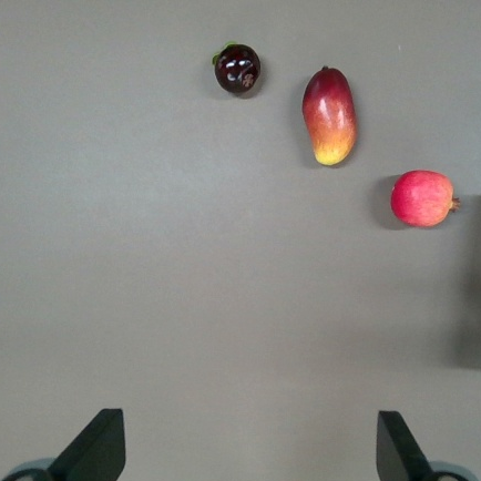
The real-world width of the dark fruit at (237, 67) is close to 61 millimetres.
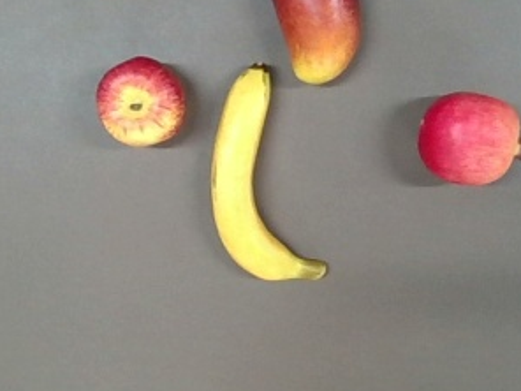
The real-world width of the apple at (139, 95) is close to 70 millimetres.
